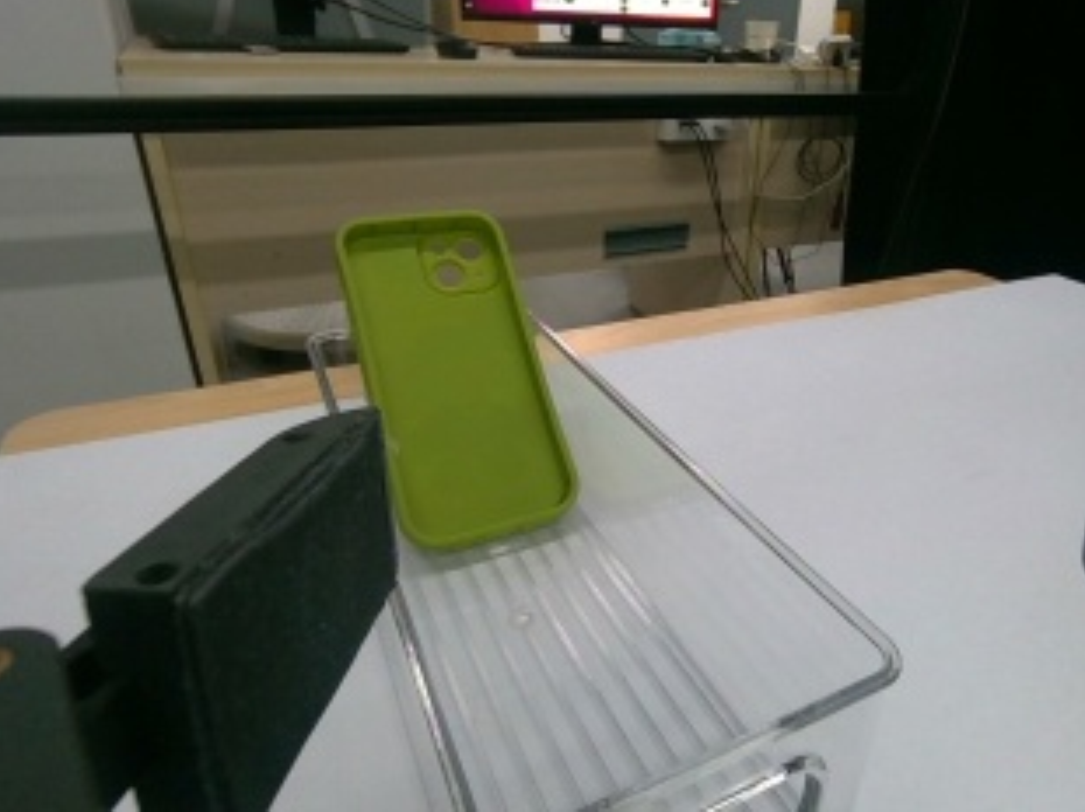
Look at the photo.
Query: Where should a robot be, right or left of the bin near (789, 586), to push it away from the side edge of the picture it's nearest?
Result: right
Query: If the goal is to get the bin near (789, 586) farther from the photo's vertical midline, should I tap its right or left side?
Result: left
